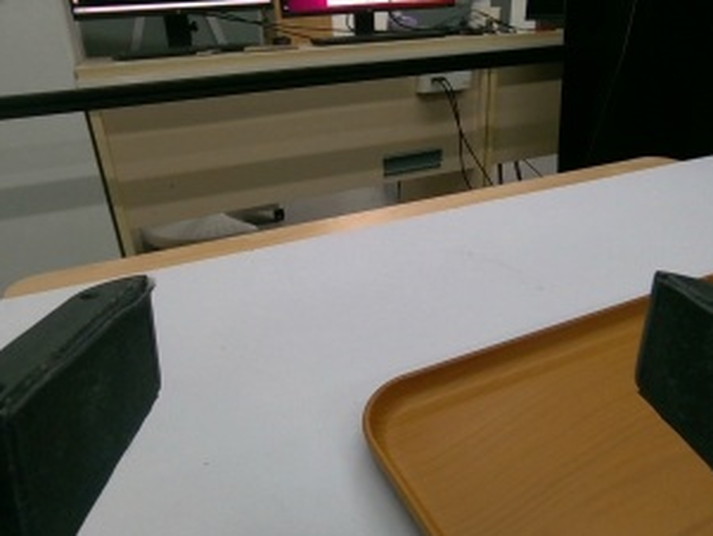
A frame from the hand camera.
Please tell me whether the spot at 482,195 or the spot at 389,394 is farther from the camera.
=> spot at 482,195
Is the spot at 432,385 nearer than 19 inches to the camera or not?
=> yes
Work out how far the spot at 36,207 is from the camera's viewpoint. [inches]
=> 47.6
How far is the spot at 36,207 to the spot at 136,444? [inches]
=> 47.6
